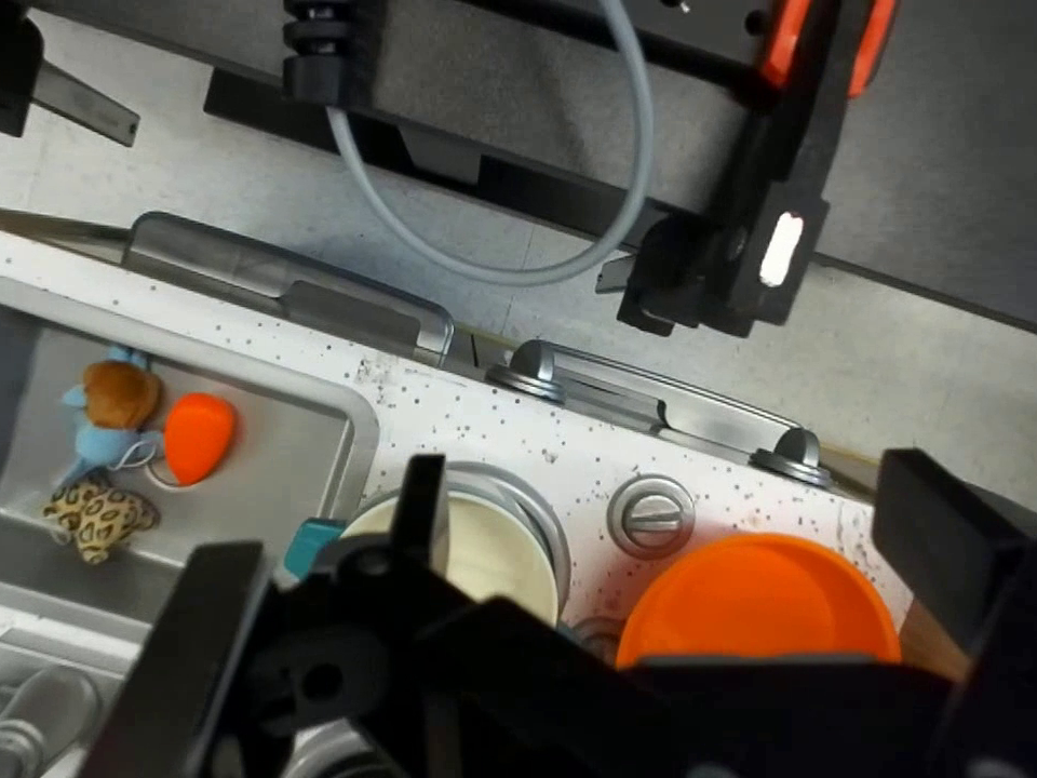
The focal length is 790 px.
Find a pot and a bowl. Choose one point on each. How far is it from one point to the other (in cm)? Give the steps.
Pot: pixel (501, 545), depth ≈ 42.9 cm
Bowl: pixel (759, 595), depth ≈ 45.4 cm
Gap across the image ≈ 15.1 cm
Depth gap = 45.4 - 42.9 = 2.5 cm
Distance = √(gap across the image² + depth gap²) = √(15.1² + 2.5²) = 15.3 cm
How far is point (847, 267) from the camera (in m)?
0.238
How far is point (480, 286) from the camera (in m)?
0.981
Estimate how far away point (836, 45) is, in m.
0.191
